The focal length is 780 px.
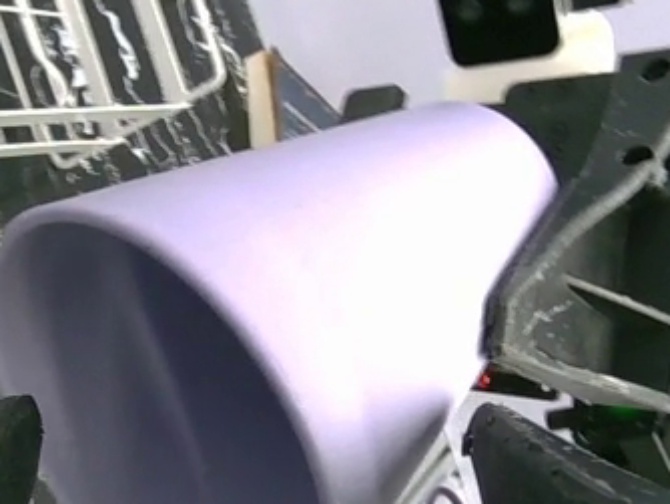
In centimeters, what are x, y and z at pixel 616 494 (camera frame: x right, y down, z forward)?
(3.5, 3.1, 9.9)

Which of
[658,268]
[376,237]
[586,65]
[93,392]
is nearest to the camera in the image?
[376,237]

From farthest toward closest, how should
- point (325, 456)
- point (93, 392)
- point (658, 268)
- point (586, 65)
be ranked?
point (586, 65) → point (658, 268) → point (93, 392) → point (325, 456)

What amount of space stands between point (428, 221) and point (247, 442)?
0.206ft

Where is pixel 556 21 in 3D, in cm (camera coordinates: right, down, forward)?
(7.2, -7.5, 26.8)

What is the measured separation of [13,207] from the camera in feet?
1.468

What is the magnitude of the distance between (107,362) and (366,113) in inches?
5.73

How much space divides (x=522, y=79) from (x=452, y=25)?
0.032 meters

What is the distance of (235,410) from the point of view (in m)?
0.173

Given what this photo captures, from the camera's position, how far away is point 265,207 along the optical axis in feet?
0.407

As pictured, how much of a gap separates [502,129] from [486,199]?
3.4 centimetres

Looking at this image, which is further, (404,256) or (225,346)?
(225,346)

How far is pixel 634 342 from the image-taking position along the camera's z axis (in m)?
0.211

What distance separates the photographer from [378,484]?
12.2 centimetres

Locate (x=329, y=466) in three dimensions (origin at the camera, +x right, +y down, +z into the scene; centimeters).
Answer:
(-0.1, 3.1, 11.0)

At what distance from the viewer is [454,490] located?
80.9 centimetres

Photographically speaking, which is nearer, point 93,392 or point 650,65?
point 93,392

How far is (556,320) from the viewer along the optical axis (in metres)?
0.183

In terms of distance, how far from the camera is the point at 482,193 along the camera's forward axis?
17.5 centimetres

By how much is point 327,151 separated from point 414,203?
0.019 metres

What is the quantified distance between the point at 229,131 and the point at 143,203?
0.562 metres

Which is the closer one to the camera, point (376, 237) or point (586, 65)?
point (376, 237)

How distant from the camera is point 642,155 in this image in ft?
0.699
